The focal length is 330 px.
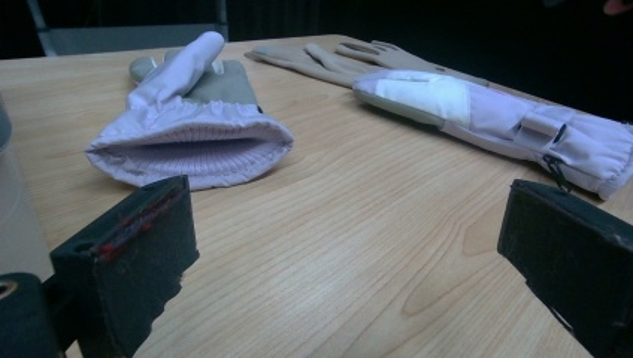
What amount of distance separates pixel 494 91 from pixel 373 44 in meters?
0.30

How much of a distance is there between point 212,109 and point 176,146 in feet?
0.11

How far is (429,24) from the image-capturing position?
0.63 m

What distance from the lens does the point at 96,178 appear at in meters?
0.21

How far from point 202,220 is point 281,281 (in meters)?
0.06

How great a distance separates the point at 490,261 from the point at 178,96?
236mm

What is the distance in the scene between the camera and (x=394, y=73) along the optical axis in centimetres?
33.7

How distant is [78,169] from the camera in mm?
211

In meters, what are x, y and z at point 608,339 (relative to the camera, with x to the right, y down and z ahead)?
(0.056, 0.031, 0.062)

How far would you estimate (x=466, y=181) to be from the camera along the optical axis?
24.6 centimetres

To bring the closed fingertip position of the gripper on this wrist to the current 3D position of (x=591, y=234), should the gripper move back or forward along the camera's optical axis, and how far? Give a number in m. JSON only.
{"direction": "back", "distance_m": 0.050}

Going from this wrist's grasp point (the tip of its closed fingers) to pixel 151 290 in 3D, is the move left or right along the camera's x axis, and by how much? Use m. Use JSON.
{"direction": "left", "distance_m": 0.044}

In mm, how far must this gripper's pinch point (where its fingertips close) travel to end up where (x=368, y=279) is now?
66

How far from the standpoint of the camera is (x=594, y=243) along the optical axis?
0.207 feet

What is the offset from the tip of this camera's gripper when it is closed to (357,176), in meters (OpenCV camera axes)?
(0.020, -0.009, 0.123)

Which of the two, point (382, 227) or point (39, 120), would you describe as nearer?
point (382, 227)

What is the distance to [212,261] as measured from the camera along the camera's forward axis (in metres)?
0.16

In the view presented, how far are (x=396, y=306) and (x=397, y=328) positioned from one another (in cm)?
1.1

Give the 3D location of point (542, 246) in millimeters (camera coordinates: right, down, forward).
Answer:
(53, 16, 76)

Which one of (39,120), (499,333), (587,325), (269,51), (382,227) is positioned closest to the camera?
(587,325)

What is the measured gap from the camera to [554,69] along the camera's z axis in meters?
0.47

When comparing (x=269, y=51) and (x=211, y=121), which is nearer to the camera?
(x=211, y=121)

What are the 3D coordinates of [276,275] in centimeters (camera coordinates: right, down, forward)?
(-1.9, 4.7, 15.8)

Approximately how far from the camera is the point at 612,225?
6.3 cm

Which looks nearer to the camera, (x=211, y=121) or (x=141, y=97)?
(x=211, y=121)

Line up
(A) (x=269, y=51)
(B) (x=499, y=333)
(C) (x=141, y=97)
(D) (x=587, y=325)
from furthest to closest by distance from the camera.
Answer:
(A) (x=269, y=51) > (C) (x=141, y=97) > (B) (x=499, y=333) > (D) (x=587, y=325)
